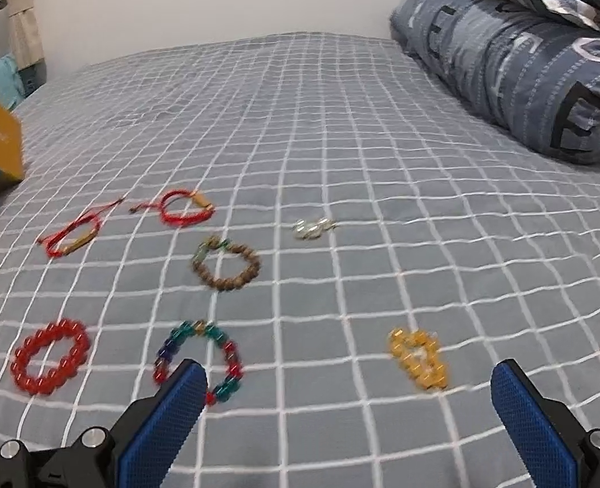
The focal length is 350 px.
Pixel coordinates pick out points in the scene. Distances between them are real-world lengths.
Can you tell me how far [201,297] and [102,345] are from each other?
91mm

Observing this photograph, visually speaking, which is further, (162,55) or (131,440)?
(162,55)

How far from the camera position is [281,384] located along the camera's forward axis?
8.18 inches

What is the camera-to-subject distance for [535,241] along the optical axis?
29.5cm

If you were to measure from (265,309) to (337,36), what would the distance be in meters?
1.118

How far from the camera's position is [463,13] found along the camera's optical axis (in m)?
0.620

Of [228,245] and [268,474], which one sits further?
[228,245]

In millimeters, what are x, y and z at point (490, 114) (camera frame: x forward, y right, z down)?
(609, 378, -274)

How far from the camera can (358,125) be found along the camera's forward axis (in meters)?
0.568

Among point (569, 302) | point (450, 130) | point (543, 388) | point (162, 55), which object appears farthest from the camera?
point (162, 55)

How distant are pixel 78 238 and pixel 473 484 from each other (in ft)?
1.359

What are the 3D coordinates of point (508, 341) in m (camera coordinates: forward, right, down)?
(0.217, 0.151, 0.071)

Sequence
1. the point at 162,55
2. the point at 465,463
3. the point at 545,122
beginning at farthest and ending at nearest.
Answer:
the point at 162,55 > the point at 545,122 > the point at 465,463

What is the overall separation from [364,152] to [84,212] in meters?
0.378

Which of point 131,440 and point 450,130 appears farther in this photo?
point 450,130

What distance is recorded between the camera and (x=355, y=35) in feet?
3.519

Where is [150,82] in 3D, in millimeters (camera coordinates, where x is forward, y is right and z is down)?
(904, -460, -478)

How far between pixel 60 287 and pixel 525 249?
0.450 meters

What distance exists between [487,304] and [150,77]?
107.3 centimetres

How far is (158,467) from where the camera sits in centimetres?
7.2

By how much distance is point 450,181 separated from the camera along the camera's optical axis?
15.16 inches

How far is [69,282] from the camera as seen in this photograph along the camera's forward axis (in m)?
0.285

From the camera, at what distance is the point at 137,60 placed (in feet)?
3.393
